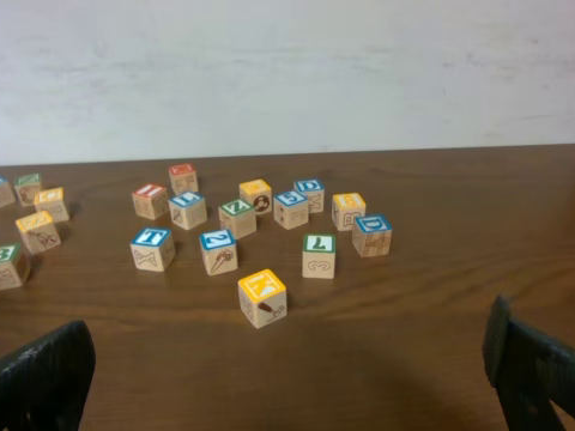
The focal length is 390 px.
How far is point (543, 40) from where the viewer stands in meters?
0.569

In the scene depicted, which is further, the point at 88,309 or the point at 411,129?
the point at 411,129

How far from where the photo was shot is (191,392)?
266mm

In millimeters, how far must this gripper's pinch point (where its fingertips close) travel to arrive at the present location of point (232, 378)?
200

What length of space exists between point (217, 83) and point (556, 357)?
0.555m

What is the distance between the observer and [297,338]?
0.998 feet

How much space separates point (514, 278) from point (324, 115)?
35.4 cm

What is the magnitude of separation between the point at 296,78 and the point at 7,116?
426mm

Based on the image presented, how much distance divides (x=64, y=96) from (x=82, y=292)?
341mm

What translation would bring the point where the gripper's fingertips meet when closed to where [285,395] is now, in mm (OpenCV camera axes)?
(0, 87, 167)

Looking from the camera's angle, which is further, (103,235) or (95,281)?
(103,235)

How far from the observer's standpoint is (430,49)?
563 millimetres

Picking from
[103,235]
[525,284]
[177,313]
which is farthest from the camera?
[103,235]

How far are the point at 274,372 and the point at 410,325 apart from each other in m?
0.117

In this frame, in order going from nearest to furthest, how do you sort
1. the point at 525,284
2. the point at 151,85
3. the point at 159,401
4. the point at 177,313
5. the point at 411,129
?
the point at 159,401, the point at 177,313, the point at 525,284, the point at 151,85, the point at 411,129

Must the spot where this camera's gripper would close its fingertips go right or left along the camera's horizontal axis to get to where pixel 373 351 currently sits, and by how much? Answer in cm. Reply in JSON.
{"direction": "right", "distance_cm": 6.5}

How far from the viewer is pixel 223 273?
1.224ft

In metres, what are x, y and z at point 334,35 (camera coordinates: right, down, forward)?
(0.066, -0.253, 0.542)

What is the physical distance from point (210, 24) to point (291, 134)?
193 millimetres

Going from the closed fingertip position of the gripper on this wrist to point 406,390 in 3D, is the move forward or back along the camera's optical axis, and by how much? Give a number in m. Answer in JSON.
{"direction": "forward", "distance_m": 0.169}

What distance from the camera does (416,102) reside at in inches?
23.63

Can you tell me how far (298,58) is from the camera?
0.552m

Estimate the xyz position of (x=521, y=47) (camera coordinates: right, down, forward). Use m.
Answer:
(0.347, -0.249, 0.572)

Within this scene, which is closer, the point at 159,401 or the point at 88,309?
the point at 159,401

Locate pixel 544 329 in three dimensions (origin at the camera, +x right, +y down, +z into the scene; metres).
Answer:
(0.204, 0.091, 0.307)

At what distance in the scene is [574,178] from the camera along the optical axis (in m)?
0.536

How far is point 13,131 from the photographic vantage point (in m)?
0.570
